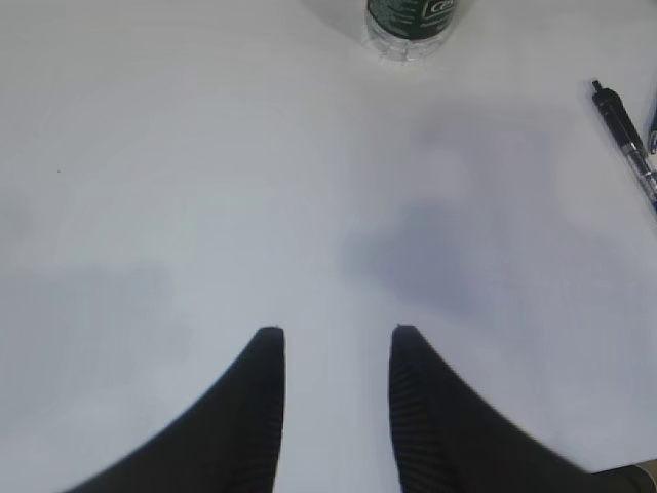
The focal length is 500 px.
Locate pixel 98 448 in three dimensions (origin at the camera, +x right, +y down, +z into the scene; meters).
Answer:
(-0.134, 0.127, 0.295)

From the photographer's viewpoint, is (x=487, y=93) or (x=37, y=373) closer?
(x=37, y=373)

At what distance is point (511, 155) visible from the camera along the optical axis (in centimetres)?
34.9

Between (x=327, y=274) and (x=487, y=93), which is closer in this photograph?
(x=327, y=274)

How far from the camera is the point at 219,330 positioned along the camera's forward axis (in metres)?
0.314

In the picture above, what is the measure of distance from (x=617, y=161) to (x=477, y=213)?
0.348 ft

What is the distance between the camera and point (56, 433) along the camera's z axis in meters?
0.296

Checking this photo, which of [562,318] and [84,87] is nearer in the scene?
[562,318]

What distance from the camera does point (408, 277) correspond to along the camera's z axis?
32.5 cm

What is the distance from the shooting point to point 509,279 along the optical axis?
326 millimetres

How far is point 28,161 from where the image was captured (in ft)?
1.104

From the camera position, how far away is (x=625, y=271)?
329 millimetres

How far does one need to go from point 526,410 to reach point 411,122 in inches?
7.82

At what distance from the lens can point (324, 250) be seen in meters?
0.328

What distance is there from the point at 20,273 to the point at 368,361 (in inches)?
8.78

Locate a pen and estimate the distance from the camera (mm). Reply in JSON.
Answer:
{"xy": [626, 139], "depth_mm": 349}

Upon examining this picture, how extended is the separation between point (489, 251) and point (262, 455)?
26.9 cm

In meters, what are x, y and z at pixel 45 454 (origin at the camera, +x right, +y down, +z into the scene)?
(-0.163, 0.129, 0.293)
